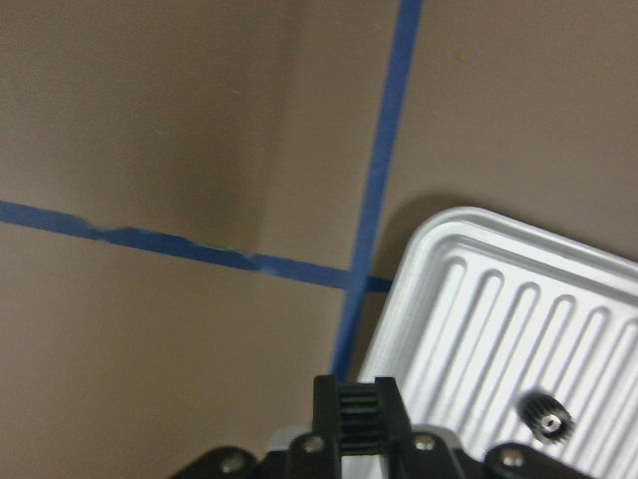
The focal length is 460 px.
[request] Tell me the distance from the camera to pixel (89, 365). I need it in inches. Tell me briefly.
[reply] Somewhere near 9.3 inches.
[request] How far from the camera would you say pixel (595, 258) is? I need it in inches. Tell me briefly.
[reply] About 8.9 inches.
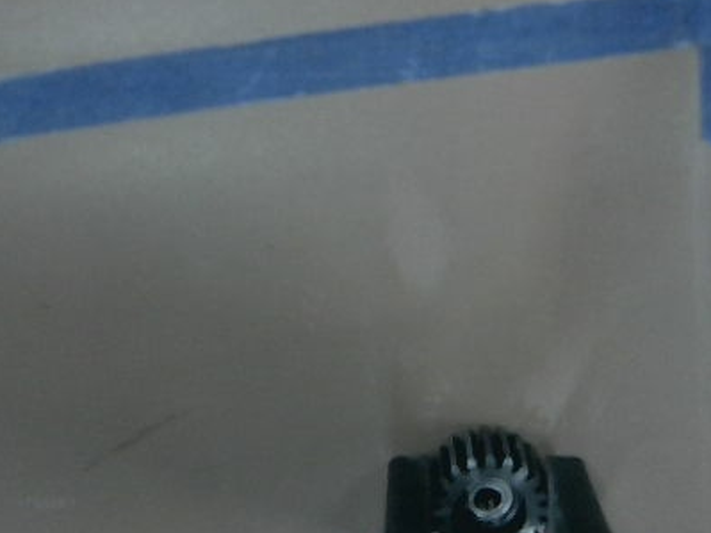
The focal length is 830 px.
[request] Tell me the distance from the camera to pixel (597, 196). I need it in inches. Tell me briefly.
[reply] Somewhere near 5.5 inches.
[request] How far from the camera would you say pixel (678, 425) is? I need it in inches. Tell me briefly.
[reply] About 6.1 inches.
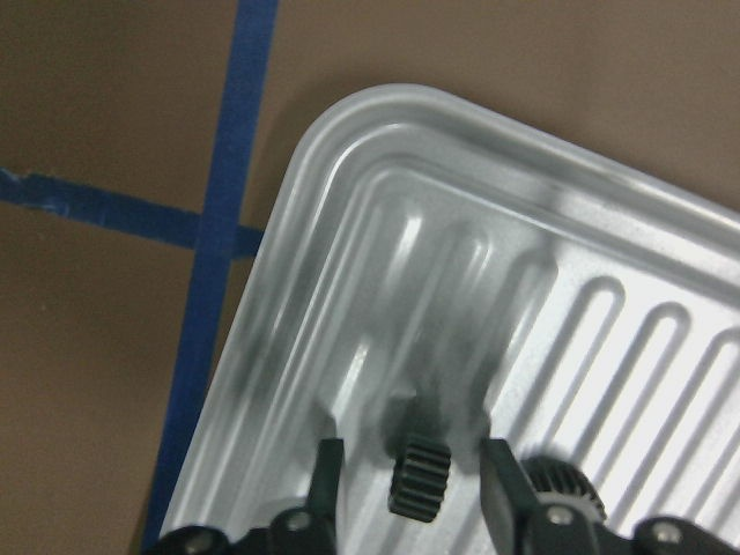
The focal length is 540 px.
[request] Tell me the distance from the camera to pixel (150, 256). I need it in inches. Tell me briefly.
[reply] Somewhere near 5.8 inches.
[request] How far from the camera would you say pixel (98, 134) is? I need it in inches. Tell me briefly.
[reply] About 5.6 inches.
